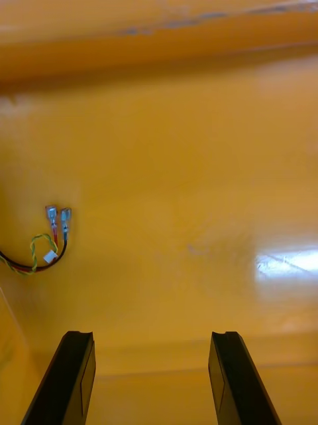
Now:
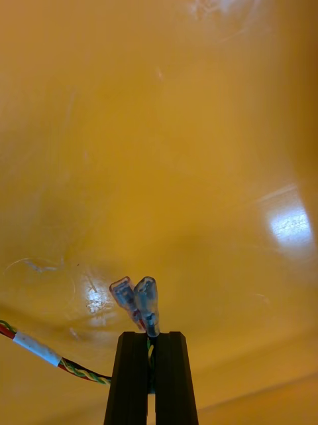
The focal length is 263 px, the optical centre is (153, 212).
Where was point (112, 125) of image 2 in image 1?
[269, 192]
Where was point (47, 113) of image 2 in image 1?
[243, 178]
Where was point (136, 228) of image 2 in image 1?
[252, 244]
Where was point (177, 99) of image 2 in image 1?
[305, 190]
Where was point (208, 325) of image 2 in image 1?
[261, 311]
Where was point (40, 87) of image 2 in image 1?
[247, 165]
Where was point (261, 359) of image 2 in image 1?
[280, 343]
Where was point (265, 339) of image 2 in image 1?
[288, 330]
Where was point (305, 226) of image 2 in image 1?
out of view
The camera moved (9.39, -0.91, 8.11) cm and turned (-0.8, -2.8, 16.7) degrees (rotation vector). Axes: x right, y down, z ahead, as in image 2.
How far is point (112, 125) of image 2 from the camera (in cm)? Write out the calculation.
In image 1: (269, 192)
Lens distortion: small
Corrected for the turn = (269, 192) rotated by (0.8, 2.8, -16.7) degrees = (273, 153)
Parallax in x = 273 − 112 = 161 px
Pixels from centre = 273 − 153 = 120 px
Depth = (focal length × move right − pixels from centre × move ahead) / parallax = (263 × 9.39 − 120 × 8.11) / 161 = (2469.57 − 973.2) / 161 = 1496.37 / 161 = 9.3 cm
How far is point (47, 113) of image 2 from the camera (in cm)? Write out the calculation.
In image 1: (243, 178)
Lens distortion: small
Corrected for the turn = (243, 178) rotated by (0.8, 2.8, -16.7) degrees = (243, 147)
Parallax in x = 243 − 47 = 196 px
Pixels from centre = 243 − 153 = 90 px
Depth = (focal length × move right − pixels from centre × move ahead) / parallax = (263 × 9.39 − 90 × 8.11) / 196 = (2469.57 − 729.9) / 196 = 1739.67 / 196 = 8.9 cm
